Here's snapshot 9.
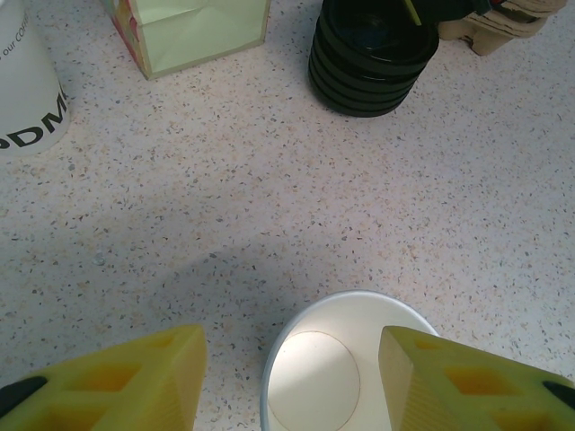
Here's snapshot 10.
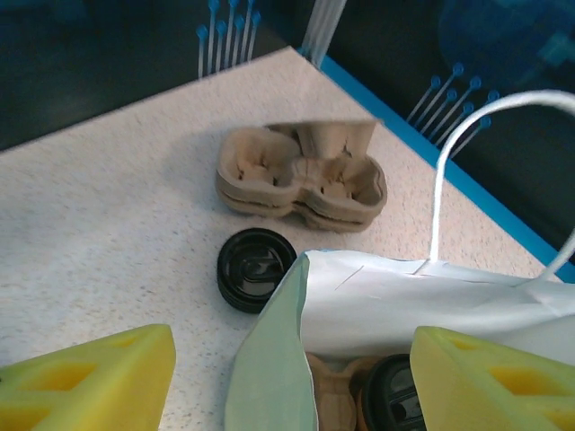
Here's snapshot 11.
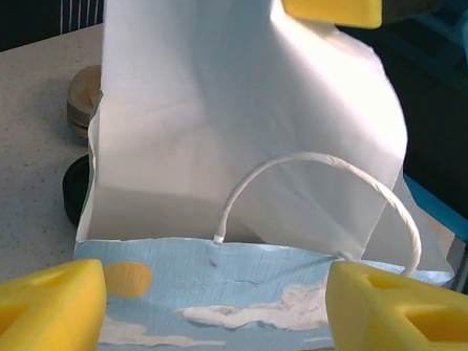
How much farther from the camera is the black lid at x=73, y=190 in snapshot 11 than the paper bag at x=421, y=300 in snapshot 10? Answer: 9.0 in
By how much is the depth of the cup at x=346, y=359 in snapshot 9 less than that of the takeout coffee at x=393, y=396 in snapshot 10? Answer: 2.4 in
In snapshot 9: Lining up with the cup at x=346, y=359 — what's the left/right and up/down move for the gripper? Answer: 1.4 in right; 4.7 in down
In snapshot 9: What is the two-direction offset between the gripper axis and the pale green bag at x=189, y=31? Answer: 3.1 in left; 3.1 in up
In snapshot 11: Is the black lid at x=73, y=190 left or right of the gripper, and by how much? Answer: 6.2 in left
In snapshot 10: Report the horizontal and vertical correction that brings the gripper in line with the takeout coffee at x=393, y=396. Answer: 3.4 in right; 7.7 in down
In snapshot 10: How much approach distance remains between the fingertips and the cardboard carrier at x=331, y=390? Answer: about 6.4 in
